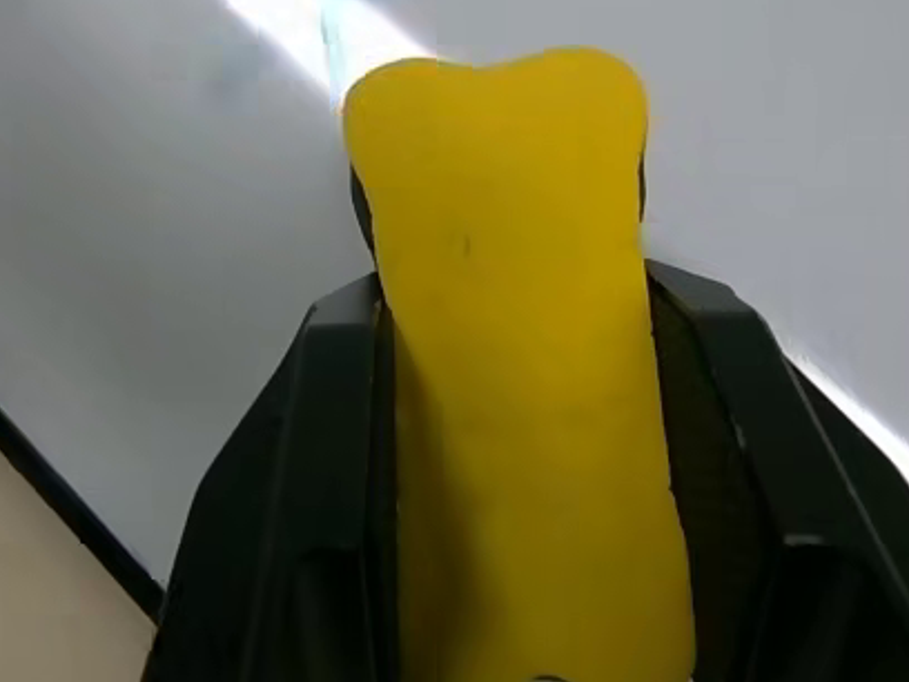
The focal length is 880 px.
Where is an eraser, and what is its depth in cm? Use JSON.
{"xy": [513, 359], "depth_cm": 8.4}
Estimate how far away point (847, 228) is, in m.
0.148
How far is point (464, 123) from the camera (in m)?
0.095
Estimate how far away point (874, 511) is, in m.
0.063
